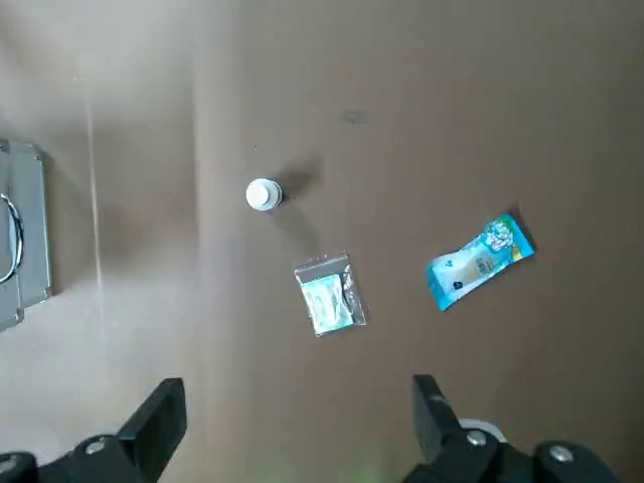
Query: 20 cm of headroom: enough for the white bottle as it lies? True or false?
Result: true
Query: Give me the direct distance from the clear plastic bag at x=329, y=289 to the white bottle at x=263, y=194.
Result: around 20.0 cm
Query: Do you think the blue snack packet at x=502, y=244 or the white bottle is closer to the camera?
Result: the white bottle
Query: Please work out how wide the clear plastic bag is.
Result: around 8.8 cm
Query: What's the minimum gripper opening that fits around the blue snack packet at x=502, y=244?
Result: around 6.6 cm
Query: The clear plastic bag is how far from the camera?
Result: around 64.1 cm
